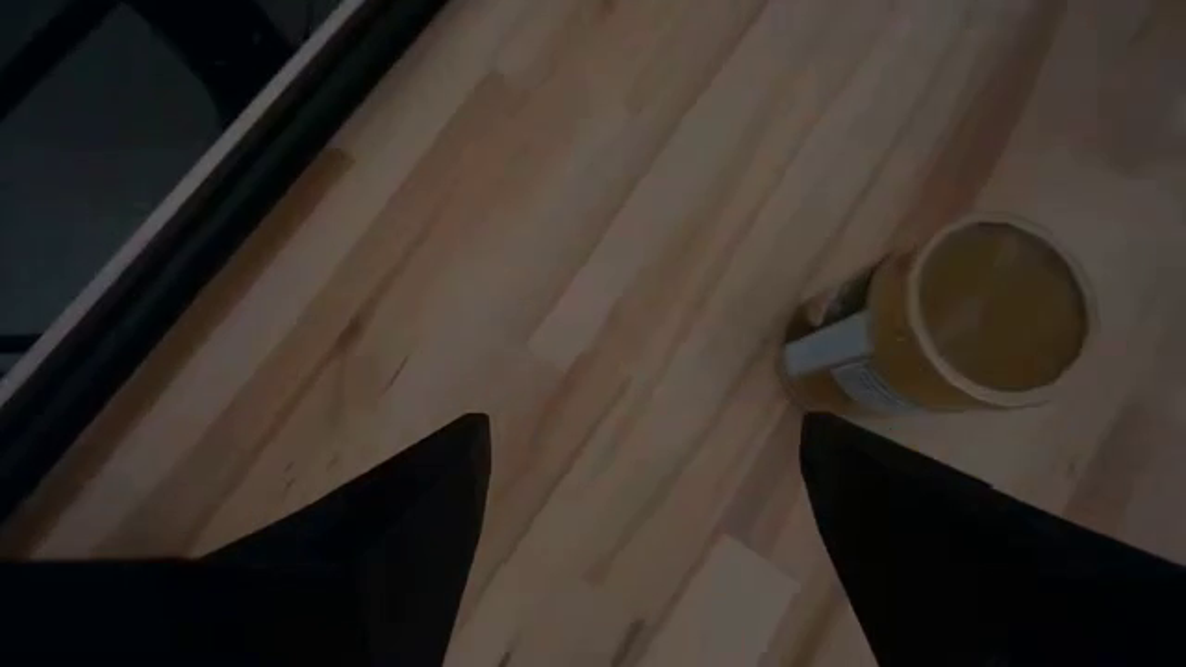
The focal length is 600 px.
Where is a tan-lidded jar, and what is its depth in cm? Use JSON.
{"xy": [953, 332], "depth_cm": 17.2}
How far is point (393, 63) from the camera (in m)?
0.290
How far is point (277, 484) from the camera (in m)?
0.258
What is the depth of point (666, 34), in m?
0.304
